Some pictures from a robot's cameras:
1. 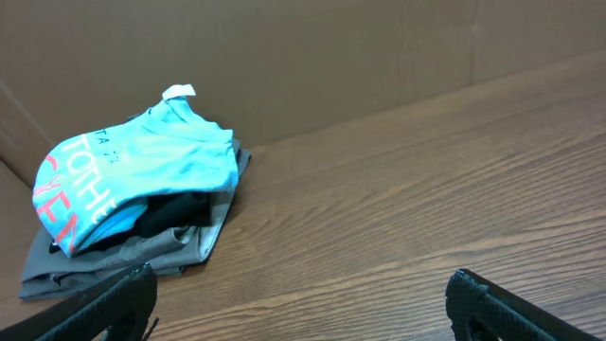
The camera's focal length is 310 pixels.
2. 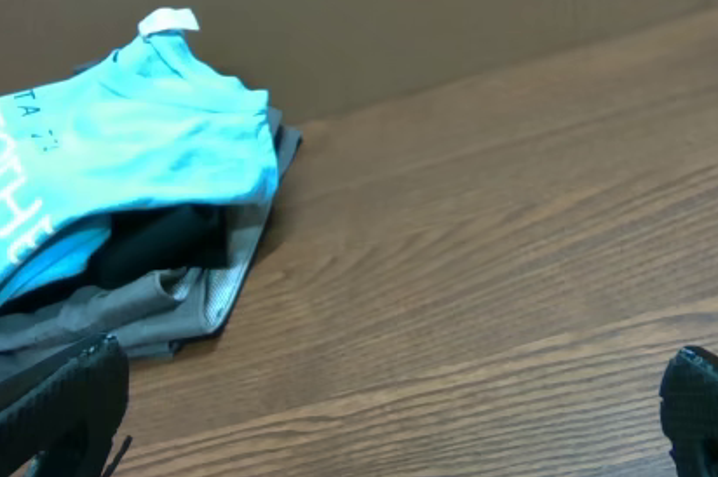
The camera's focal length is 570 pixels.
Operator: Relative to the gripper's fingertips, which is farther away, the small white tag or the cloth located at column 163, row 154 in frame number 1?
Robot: the small white tag
